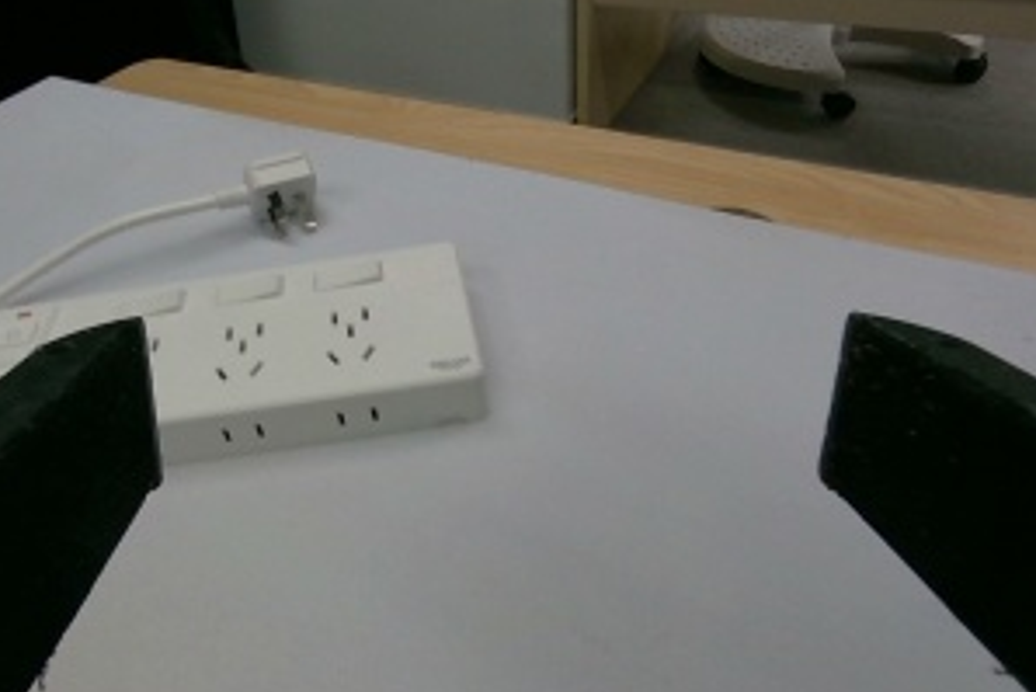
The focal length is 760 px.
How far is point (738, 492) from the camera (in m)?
0.25
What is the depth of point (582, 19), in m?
1.44
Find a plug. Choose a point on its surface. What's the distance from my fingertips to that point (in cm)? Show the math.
Where the fingertips would meet: pixel (482, 353), depth ≈ 11.2 cm
Plug: pixel (279, 179), depth ≈ 39.1 cm
Forward = object depth − fingertip depth = 39.1 − 11.2 = 27.9 cm
Right of the fingertips ≈ -8.2 cm
Down from the fingertips ≈ -6.9 cm
Total distance = √(forward² + right² + down²) = √(27.9² + (-8.2)² + (-6.9)²) = 29.9 cm
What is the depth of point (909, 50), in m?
1.73
